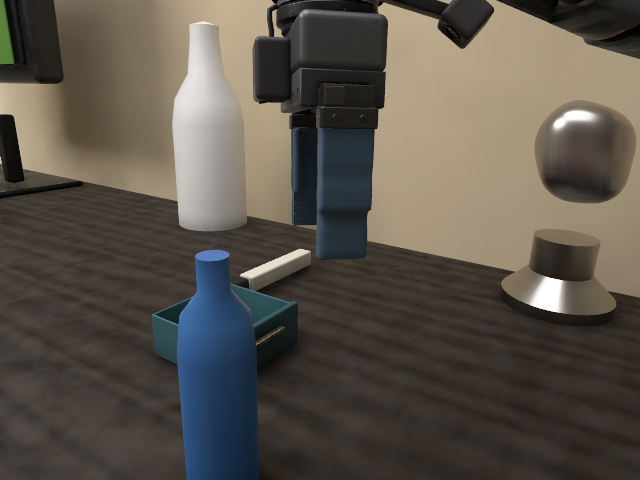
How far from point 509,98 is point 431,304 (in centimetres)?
51.5

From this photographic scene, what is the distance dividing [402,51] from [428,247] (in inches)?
19.05

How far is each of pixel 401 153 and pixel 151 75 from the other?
97.5cm

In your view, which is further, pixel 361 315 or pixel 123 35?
pixel 123 35

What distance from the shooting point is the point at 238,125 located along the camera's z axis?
1.160 meters

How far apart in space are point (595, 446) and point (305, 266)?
571 millimetres

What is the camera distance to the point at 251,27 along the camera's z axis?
1340 mm

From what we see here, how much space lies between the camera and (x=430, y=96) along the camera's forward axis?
1.102 metres

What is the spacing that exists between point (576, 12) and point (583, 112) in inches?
15.58

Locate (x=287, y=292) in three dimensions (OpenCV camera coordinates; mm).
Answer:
(-58, 94, 834)

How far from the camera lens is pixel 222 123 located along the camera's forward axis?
1122mm

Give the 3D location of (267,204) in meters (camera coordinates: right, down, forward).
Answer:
(-0.165, -0.112, 1.467)

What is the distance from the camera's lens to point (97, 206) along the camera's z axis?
1.410 metres

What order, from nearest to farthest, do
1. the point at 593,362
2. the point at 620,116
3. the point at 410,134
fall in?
the point at 593,362, the point at 620,116, the point at 410,134

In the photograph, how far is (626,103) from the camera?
0.897 metres

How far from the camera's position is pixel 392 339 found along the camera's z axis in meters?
0.682

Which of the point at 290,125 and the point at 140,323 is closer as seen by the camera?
the point at 290,125

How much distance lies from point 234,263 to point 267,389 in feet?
1.454

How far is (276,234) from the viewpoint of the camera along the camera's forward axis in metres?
1.172

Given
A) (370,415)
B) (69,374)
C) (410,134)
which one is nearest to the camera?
(370,415)

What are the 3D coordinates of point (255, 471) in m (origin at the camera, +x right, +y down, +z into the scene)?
(-0.057, 0.204, 0.411)

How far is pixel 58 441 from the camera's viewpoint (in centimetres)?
47.1

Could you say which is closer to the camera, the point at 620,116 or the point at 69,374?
the point at 69,374
